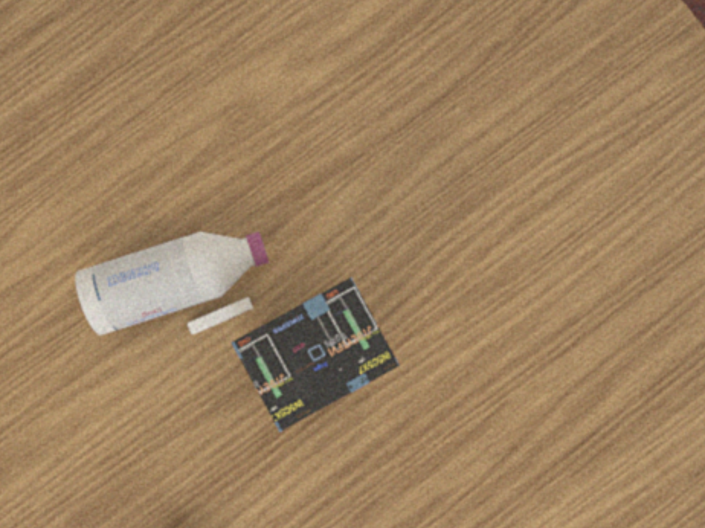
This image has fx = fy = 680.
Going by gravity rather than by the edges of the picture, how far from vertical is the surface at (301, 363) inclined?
90 degrees
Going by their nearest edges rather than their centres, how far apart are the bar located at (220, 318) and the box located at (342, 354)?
3.0 centimeters
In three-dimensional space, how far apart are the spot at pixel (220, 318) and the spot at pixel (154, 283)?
7.7 centimeters
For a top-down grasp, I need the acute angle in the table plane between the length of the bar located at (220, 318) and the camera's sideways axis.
24 degrees
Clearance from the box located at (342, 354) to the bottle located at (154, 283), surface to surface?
5.1 centimeters
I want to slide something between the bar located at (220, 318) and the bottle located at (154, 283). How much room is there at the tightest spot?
1.3 centimeters
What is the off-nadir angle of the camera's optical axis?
10 degrees
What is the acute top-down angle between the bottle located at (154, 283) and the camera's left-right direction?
19 degrees
